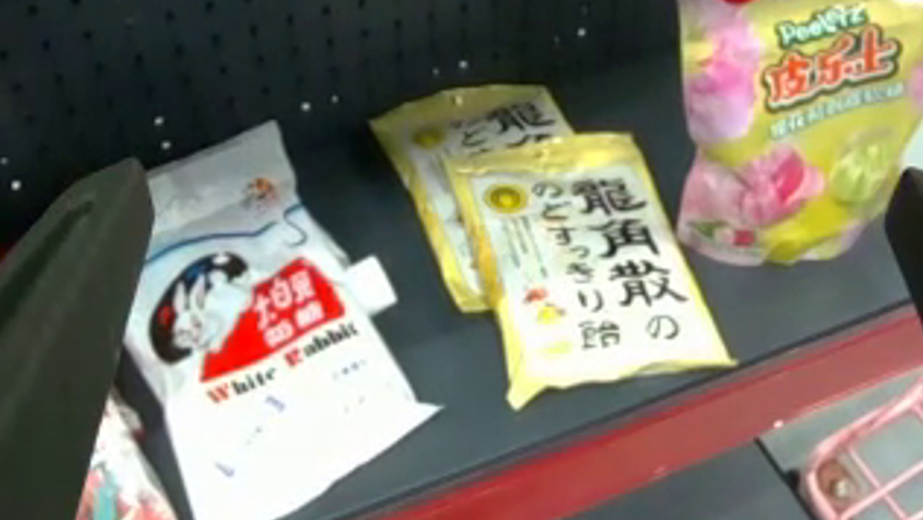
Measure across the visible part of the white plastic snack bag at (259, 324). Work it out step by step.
True span ≈ 11.9 cm
Edges: (152, 385), (345, 276)
Apparent span = sqrt((345 - 152)^2 + (385 - 276)^2) = 222 px
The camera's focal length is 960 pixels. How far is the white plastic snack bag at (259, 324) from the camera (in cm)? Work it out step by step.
Depth = focal length * true span / apparent span = 960 * 11.9 / 222 = 51.5 cm
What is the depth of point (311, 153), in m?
0.670
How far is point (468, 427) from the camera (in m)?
0.522
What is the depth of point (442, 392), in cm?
53.6
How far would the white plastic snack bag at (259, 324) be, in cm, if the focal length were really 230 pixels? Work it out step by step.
Depth = focal length * true span / apparent span = 230 * 11.9 / 222 = 12.3 cm
